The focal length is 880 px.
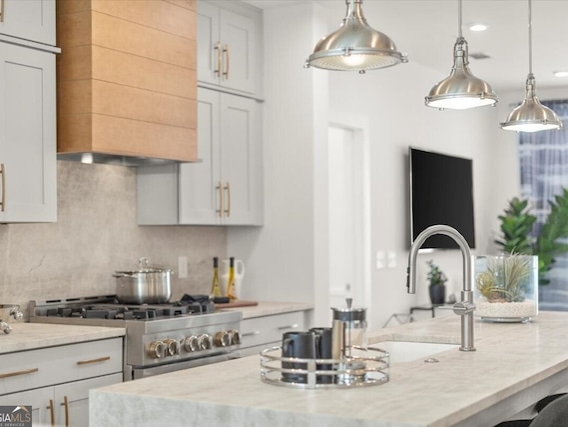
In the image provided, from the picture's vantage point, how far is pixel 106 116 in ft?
13.6

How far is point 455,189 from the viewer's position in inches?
315

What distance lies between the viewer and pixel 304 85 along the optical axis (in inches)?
209

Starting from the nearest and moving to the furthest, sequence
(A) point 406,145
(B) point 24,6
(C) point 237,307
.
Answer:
(B) point 24,6 → (C) point 237,307 → (A) point 406,145

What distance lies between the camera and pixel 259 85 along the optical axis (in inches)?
214

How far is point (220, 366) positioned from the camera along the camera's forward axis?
2.64 meters

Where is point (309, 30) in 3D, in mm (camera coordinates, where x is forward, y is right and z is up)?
(5331, 157, 1107)

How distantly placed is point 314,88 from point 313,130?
254 millimetres

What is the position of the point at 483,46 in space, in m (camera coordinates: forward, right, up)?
(6.71, 1.52, 1.27)

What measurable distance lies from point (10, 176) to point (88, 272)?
3.15 feet

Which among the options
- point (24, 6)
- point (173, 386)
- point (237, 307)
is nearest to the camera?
point (173, 386)

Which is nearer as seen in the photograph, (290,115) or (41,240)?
(41,240)

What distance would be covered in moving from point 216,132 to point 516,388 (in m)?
3.07

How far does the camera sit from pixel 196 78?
4.79m

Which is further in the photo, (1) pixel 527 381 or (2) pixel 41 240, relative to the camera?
(2) pixel 41 240

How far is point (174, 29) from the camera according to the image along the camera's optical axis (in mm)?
4612

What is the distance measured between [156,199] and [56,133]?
92 cm

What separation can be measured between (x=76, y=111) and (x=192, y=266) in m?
1.53

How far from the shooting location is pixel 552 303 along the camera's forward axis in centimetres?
886

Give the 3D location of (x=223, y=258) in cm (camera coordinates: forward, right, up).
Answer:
(557, -39, -28)

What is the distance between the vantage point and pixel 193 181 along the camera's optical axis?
16.1ft

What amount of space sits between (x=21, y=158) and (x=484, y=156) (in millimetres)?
6009

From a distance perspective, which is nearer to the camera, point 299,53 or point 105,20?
point 105,20
